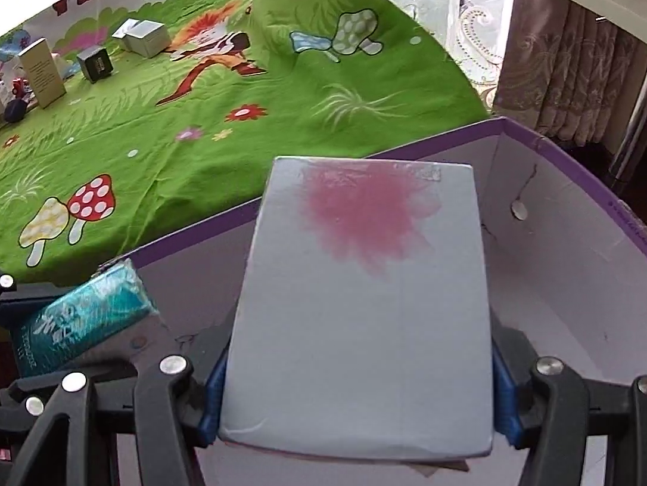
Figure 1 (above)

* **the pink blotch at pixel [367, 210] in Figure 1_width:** 3.4 cm
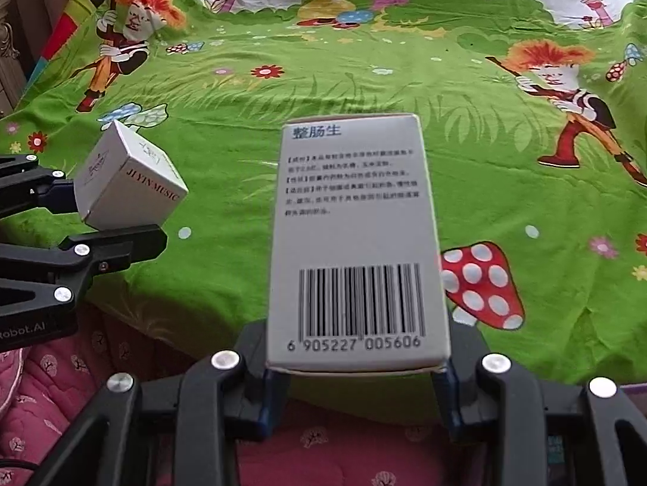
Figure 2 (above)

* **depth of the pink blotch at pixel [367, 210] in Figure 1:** 10.4 cm
